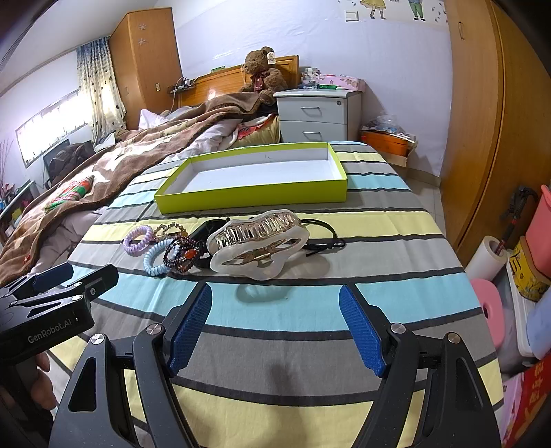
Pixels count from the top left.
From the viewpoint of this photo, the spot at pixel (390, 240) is 0.205 metres away.
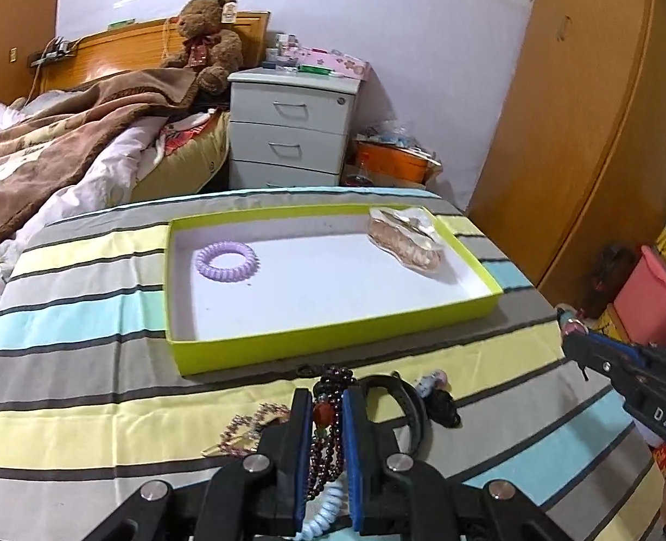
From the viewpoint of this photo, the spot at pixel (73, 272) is 0.249 metres away.
